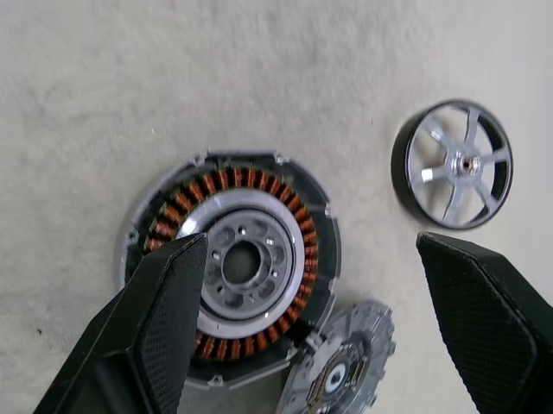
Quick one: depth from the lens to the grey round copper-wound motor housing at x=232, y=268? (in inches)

5.4

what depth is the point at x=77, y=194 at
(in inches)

4.7

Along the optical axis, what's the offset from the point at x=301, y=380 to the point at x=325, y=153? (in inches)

1.4

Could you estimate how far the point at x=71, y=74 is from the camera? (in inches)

4.6

